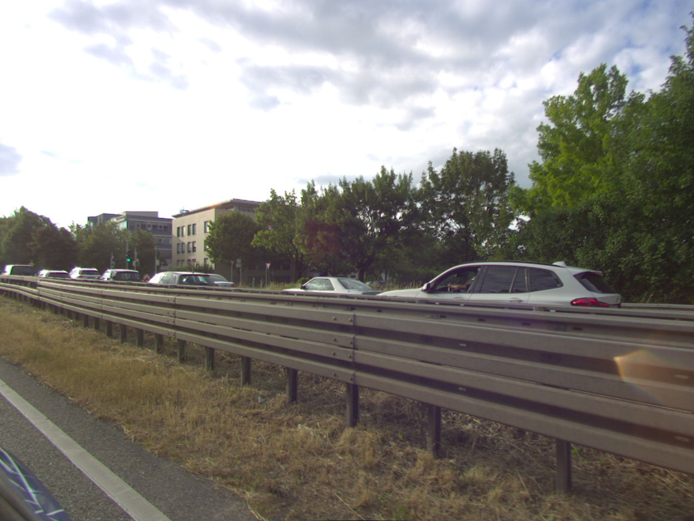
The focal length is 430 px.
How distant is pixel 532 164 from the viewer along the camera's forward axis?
25.1 meters

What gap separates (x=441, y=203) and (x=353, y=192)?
6895 mm

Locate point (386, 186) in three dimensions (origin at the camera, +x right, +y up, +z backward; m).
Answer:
(3.42, 6.11, -36.82)

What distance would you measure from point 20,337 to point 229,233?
65.2m

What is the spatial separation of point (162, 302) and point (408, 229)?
27.9 m

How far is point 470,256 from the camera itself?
117ft

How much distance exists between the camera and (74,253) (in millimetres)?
71902

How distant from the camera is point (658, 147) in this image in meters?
14.4

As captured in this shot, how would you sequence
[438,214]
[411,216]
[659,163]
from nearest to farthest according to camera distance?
[659,163]
[438,214]
[411,216]

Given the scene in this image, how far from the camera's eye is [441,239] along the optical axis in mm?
31555

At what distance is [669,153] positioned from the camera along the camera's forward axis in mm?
14618

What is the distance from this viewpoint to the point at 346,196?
34.9 meters

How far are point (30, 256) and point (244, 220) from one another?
108 feet

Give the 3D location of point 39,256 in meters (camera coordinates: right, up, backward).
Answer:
(-48.64, 0.56, -70.55)

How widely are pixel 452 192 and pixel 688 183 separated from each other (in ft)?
61.7

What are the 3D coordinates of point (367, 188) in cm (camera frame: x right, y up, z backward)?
(170, 567, -3507)

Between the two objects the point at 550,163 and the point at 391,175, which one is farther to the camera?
the point at 391,175

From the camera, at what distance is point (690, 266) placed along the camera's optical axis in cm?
1518

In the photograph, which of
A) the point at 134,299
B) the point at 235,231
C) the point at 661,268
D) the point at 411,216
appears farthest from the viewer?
the point at 235,231

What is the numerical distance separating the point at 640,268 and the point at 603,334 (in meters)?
13.5

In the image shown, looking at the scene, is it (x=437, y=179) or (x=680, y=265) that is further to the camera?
(x=437, y=179)

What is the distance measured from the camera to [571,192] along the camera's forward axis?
21.1 metres

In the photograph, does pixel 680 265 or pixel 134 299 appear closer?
pixel 134 299
